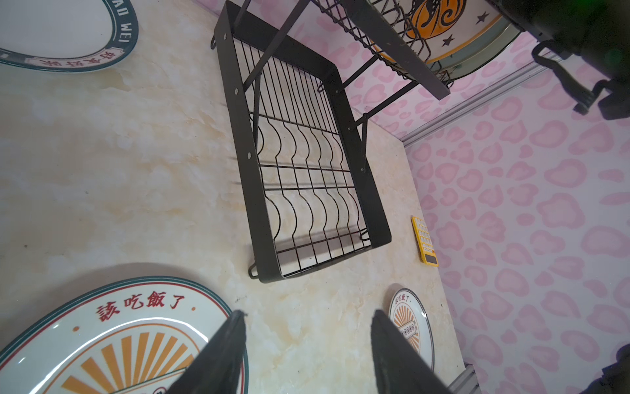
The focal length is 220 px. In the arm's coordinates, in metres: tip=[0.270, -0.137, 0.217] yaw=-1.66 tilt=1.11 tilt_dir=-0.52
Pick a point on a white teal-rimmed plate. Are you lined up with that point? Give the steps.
White teal-rimmed plate: at (121, 341)
Going straight down, the gripper lands at: (179, 323)
Error right in the image ≈ -0.045 m
Error up in the image ≈ -0.013 m
Image right, in the arm's axes = (cos(yaw), sin(yaw)) = (cos(-1.66), sin(-1.66)) = (-0.089, -0.996)
Image up, in the arm's axes = (-sin(yaw), cos(yaw)) = (0.996, -0.089)
Move = error right × image right + error up × image up = -0.045 × (-0.089, -0.996) + (-0.013) × (0.996, -0.089) = (-0.009, 0.046) m
Target = tip + move = (0.270, -0.137) + (-0.009, 0.046) = (0.261, -0.091) m
Distance to move = √((-0.009)² + 0.046²) = 0.047 m
Lined up (within 0.02 m)? 0.047 ≥ 0.02, so no
